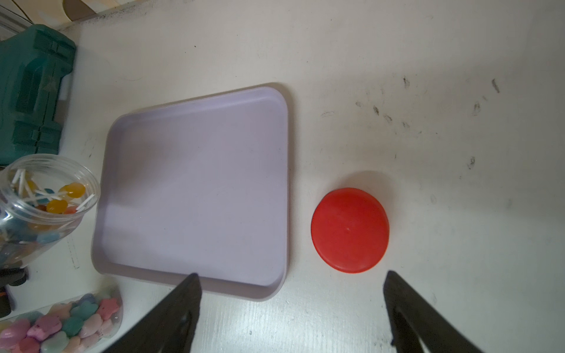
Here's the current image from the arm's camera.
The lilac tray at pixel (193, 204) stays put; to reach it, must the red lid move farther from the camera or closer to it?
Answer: farther
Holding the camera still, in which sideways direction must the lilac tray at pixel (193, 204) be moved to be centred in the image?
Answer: right
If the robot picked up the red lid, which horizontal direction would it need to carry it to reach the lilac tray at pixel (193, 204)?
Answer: left
